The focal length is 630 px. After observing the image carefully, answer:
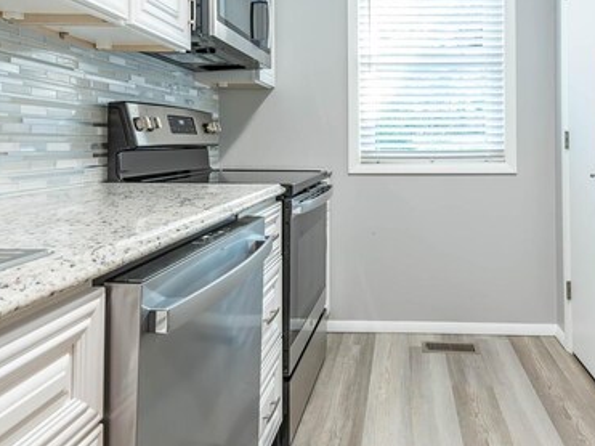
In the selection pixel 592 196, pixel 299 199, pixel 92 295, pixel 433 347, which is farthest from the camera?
pixel 433 347

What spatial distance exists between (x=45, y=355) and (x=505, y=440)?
6.31 feet

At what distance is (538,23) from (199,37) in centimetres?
207

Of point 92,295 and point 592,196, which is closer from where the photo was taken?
point 92,295

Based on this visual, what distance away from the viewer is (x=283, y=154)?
139 inches

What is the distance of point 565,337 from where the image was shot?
3.24m

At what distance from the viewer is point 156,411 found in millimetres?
937

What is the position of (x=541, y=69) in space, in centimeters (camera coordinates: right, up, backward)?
(131, 83, -335)

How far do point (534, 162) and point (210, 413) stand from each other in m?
2.72

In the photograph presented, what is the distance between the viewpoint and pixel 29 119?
1.69 metres

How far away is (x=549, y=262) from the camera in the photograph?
3.44m

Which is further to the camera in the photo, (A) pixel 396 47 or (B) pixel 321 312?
(A) pixel 396 47

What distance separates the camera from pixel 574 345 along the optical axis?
10.2 feet

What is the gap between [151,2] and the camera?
174cm

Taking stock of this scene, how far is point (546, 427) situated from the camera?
233 cm

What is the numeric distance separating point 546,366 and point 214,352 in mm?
2259

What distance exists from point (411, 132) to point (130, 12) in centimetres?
218

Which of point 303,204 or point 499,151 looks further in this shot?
point 499,151

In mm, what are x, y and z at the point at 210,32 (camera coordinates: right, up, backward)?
(-291, 639, -2091)

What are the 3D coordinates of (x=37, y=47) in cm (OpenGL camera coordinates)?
(-72, 48, -172)

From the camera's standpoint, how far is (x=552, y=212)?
3422 mm

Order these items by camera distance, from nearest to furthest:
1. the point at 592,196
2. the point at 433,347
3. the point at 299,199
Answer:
the point at 299,199 < the point at 592,196 < the point at 433,347

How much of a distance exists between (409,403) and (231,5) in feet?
5.59
